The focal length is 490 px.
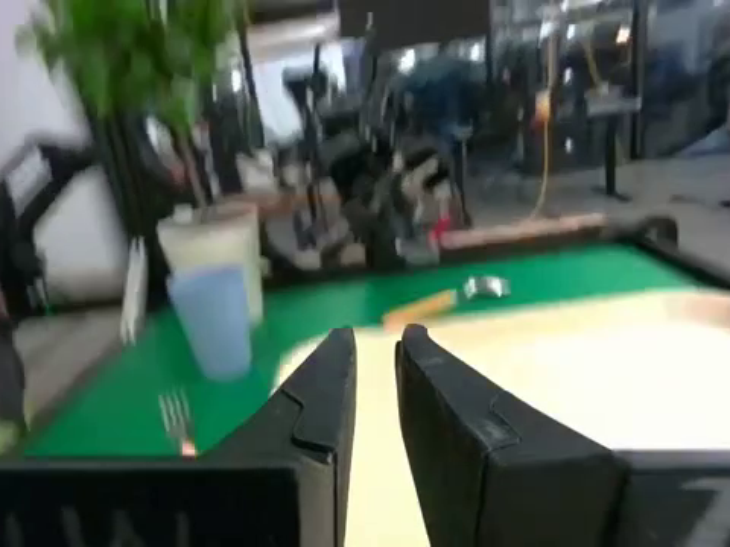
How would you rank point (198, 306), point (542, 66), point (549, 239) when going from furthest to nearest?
1. point (542, 66)
2. point (549, 239)
3. point (198, 306)

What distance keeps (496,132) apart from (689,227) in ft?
5.696

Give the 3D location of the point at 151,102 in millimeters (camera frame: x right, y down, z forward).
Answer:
(-242, -194, 546)

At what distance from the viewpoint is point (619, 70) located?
4525 millimetres

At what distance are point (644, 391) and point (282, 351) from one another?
0.352 m

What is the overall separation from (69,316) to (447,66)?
4147 millimetres

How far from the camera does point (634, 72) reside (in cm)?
467.7

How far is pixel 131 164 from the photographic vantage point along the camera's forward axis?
69.6 cm

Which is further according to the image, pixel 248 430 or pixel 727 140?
pixel 727 140

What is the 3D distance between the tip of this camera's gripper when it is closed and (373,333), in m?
0.416

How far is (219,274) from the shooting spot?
0.543 m

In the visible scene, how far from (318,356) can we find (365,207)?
0.480 m

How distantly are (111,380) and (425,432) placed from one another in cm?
55.4

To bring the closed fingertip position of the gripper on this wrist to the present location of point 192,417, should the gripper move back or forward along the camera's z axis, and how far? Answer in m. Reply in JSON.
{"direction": "forward", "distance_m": 0.338}

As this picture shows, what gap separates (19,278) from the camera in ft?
2.533

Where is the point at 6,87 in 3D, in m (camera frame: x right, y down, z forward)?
(-1.506, -0.784, 1.981)

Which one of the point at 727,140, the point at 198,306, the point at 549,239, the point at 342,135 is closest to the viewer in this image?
the point at 198,306

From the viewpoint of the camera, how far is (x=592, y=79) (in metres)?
4.438

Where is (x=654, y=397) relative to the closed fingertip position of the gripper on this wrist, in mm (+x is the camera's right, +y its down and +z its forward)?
(217, 77, 279)

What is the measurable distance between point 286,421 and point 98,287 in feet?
2.895

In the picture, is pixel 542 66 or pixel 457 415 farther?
pixel 542 66

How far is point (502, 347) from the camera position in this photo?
49.7 centimetres

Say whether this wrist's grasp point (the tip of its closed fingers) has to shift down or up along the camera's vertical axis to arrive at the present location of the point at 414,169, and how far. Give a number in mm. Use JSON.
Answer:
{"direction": "up", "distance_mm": 137}

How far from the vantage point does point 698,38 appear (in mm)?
4620

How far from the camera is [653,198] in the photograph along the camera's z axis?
4124mm

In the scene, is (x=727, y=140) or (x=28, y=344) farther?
(x=727, y=140)

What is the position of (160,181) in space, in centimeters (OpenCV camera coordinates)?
(-30.5, -13.7, 71.9)
